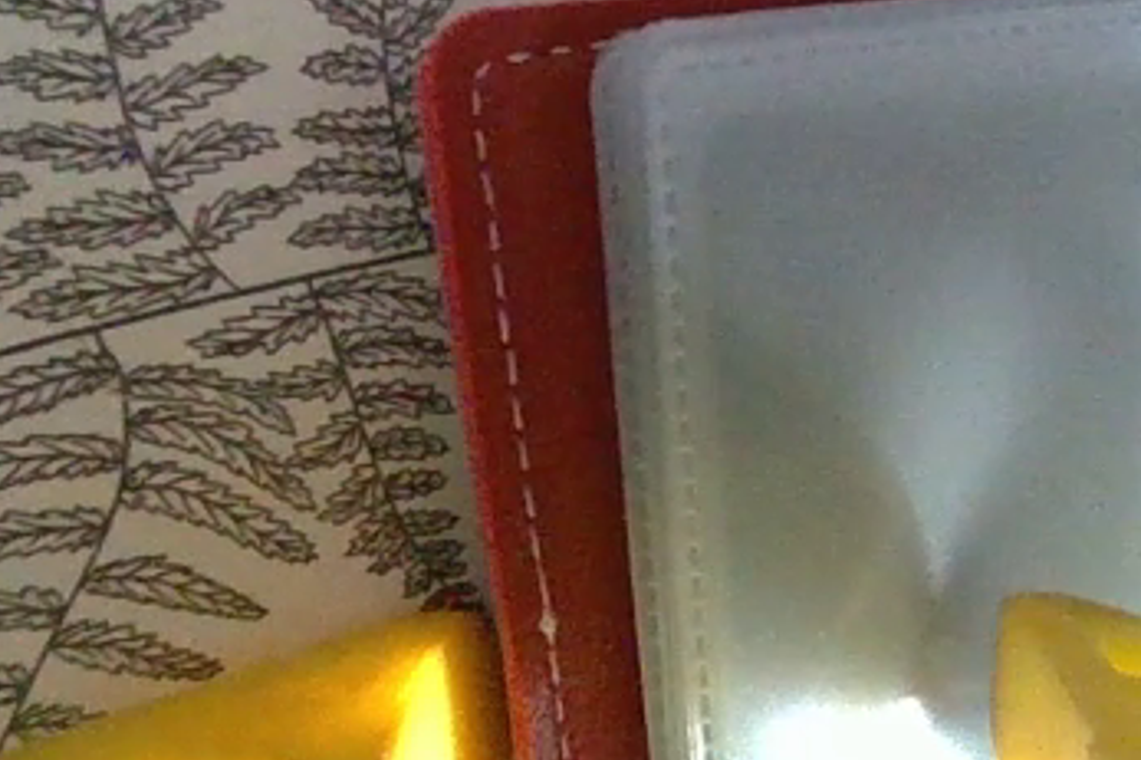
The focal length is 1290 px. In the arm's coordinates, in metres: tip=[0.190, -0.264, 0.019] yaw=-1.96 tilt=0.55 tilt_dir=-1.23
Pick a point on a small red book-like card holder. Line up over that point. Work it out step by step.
Small red book-like card holder: pixel (508, 74)
Spot straight below the gripper: (736, 668)
Gap right in the image ~ -0.017 m
Gap up in the image ~ 0.044 m
Image right, in the arm's axes = (cos(yaw), sin(yaw)) = (cos(-1.96), sin(-1.96)) = (-0.379, -0.925)
Image up, in the arm's axes = (-sin(yaw), cos(yaw)) = (0.925, -0.379)
Move = gap right * image right + gap up * image up = -0.017 * (-0.379, -0.925) + 0.044 * (0.925, -0.379) = (0.047, -0.001) m
Goal = tip + move = (0.190, -0.264) + (0.047, -0.001) = (0.237, -0.265) m
Length of the move = sqrt(0.047**2 + (-0.001)**2) = 0.047 m
Lined up before moving (within 0.02 m)? 0.047 >= 0.02, so no
